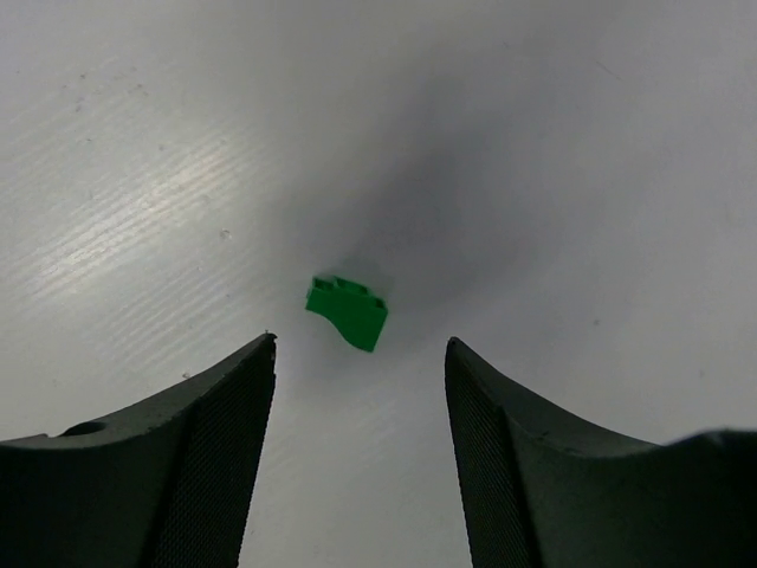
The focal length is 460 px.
**distance gripper fingertips→the green lego?**
about 1.3 in

